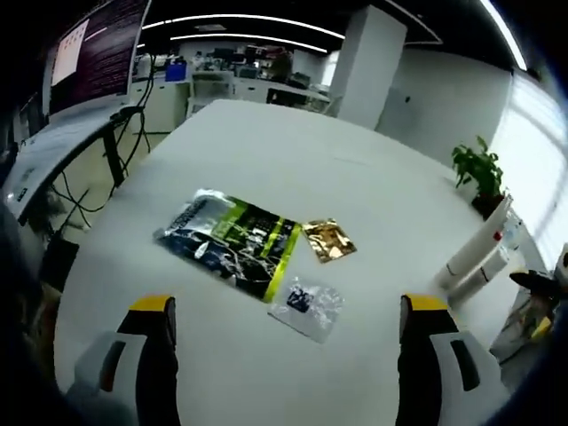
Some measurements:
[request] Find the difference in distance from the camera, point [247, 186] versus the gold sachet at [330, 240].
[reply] 4.7 cm
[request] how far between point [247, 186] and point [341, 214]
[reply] 16.1 cm
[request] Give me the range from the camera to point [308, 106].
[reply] 239.6 cm
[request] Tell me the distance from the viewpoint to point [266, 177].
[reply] 33.6 cm
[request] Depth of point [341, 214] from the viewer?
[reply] 30.4 cm
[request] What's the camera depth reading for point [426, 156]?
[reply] 109.5 cm
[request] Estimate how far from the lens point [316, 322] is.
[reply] 16.5 cm
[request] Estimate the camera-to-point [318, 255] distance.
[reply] 23.1 cm
